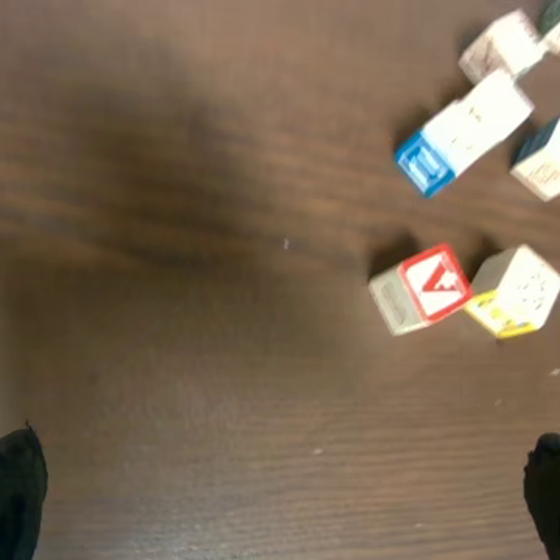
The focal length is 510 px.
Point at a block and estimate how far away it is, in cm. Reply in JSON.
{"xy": [419, 293], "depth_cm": 22.3}
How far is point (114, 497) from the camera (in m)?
0.19
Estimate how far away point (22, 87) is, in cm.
22.3
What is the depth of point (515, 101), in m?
0.28
